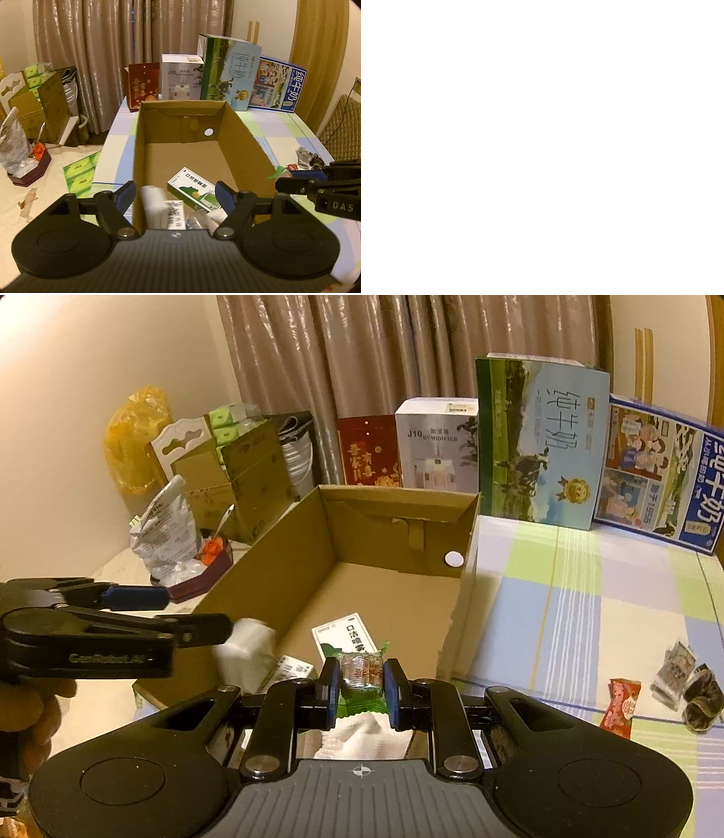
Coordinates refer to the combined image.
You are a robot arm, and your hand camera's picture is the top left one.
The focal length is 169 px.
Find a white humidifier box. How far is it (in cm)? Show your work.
Location: (180, 76)
Endpoints: (158, 76), (201, 78)
Size in pixels = √((201 - 158)² + (78 - 76)²) = 43 px
Real size ≈ 14.2 cm
Distance from the camera = focal length × real size / size in pixels = 169 × 14.2 / 43 = 55.8 cm
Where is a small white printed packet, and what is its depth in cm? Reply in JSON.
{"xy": [176, 214], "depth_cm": 27.8}
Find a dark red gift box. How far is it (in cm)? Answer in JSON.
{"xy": [142, 85], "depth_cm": 53.7}
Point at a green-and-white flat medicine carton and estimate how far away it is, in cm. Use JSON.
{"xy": [192, 187], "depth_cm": 32.3}
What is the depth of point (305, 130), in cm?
56.6
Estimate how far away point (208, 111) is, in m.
0.412
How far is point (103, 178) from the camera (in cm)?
36.5
